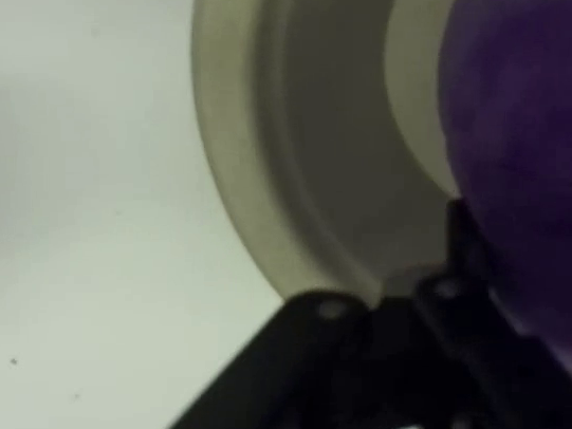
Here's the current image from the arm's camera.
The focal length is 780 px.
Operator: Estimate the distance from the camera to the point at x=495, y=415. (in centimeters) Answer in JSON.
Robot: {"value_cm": 8.9}
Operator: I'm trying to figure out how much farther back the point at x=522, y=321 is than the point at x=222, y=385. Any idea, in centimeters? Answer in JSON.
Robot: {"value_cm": 3.2}
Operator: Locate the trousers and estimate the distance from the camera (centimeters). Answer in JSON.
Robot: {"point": null, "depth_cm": null}
